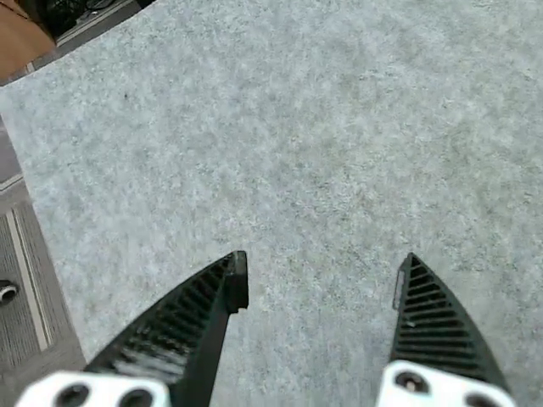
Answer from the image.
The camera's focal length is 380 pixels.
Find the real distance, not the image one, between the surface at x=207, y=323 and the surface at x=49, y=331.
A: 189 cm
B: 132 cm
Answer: B
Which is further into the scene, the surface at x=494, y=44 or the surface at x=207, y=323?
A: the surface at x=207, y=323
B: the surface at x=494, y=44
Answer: B
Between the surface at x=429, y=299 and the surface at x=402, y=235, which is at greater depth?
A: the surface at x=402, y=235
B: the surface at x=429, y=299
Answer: A
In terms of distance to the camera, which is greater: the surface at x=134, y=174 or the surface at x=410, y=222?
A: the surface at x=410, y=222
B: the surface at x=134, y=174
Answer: B
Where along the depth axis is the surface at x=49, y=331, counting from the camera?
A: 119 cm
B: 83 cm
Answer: A
